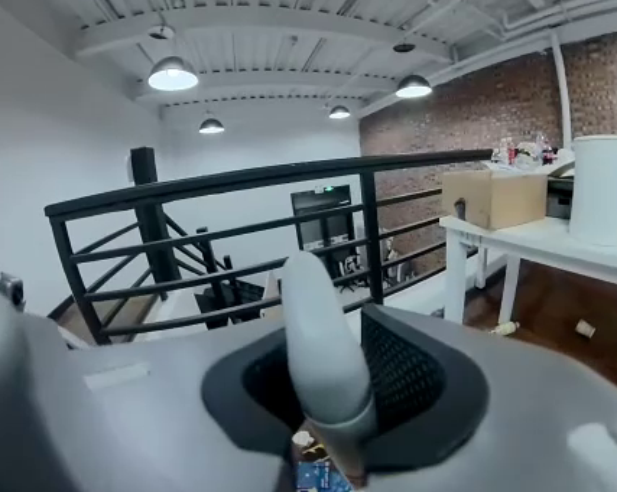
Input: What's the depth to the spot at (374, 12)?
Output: 173.0 centimetres
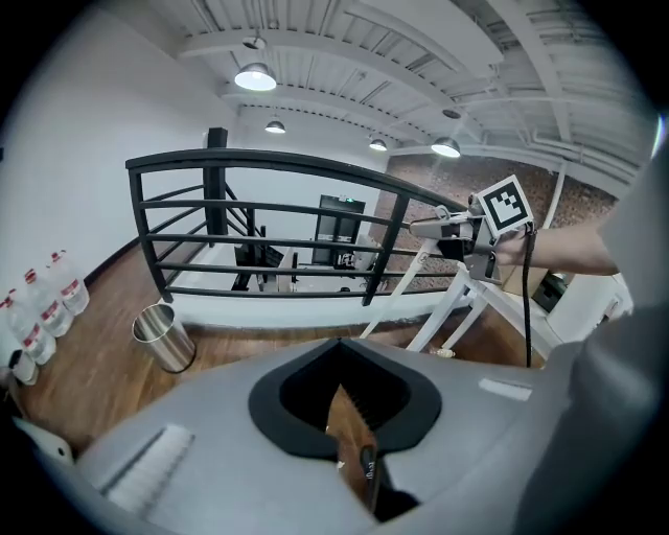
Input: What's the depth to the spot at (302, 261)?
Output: 703.4 centimetres
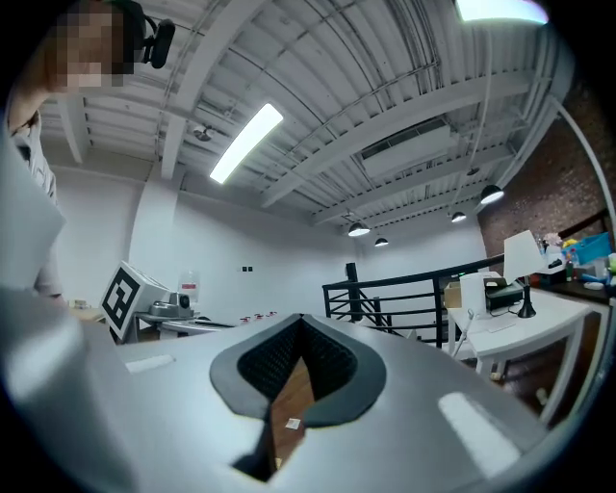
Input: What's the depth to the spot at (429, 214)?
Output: 503.4 centimetres
